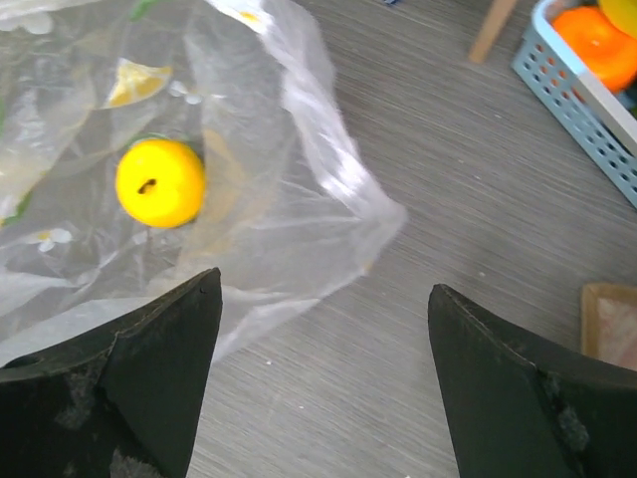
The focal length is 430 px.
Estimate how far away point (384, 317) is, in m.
0.397
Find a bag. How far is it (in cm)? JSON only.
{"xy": [44, 80], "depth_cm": 27.0}
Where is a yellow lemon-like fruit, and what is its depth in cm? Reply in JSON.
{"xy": [161, 184], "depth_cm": 35.7}
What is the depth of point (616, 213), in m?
0.396
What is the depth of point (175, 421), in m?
0.109
